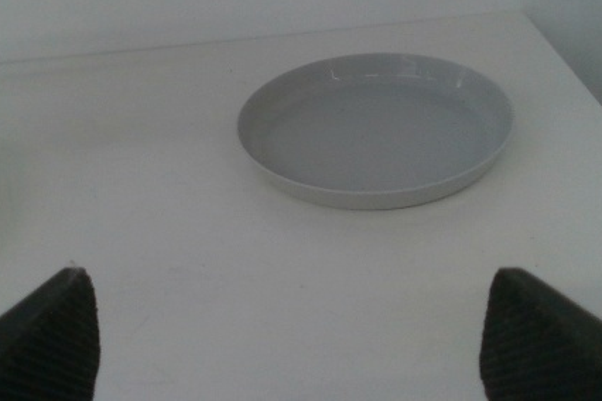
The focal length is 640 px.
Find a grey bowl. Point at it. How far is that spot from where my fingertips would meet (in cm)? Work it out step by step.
Where the fingertips would meet: at (291, 315), depth ≈ 11.9 cm
Grey bowl: at (378, 124), depth ≈ 45.6 cm
Ahead = object depth - fingertip depth = 45.6 - 11.9 = 33.7 cm
Right of the fingertips ≈ 8.0 cm
Down from the fingertips ≈ -4.6 cm
Total distance = √(ahead² + right² + down²) = √(33.7² + 8.0² + (-4.6)²) = 34.9 cm
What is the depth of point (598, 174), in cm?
39.2
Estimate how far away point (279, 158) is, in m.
0.433
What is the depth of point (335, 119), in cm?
46.9
